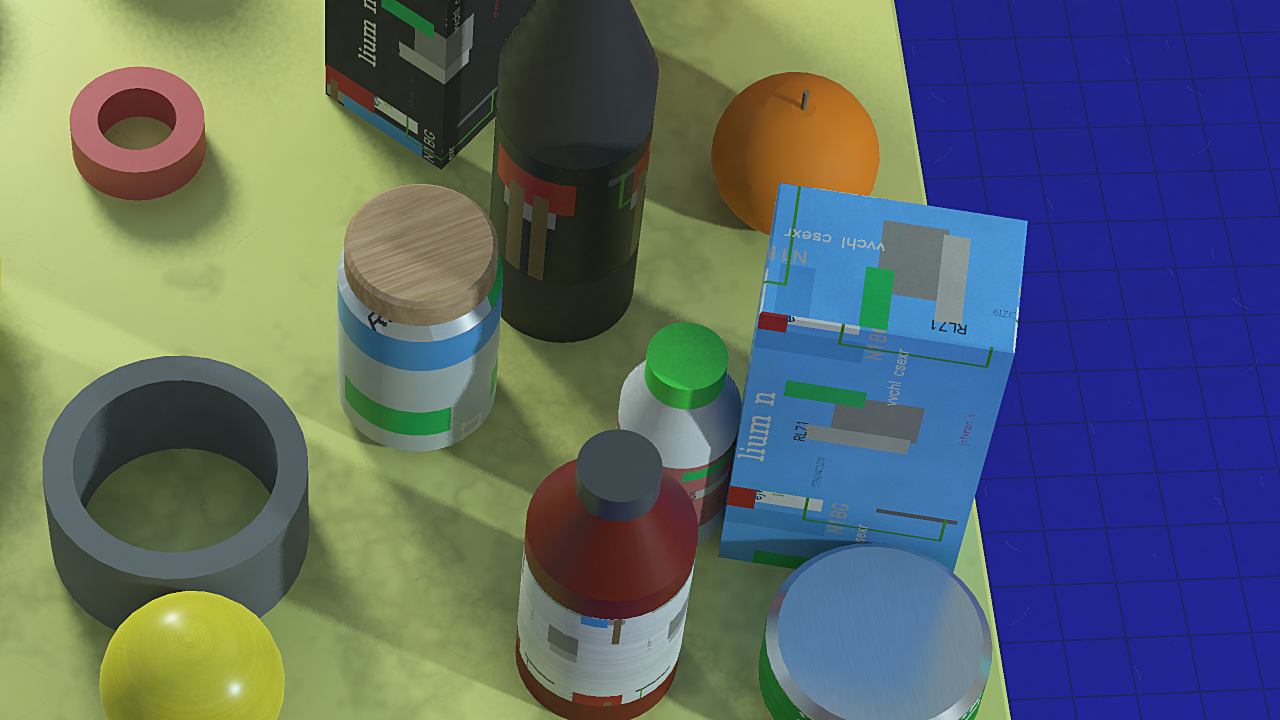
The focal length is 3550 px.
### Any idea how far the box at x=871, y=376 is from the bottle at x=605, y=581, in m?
About 0.12 meters

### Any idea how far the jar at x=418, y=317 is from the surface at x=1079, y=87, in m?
About 1.23 meters

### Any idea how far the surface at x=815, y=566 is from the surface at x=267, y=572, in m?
About 0.20 meters

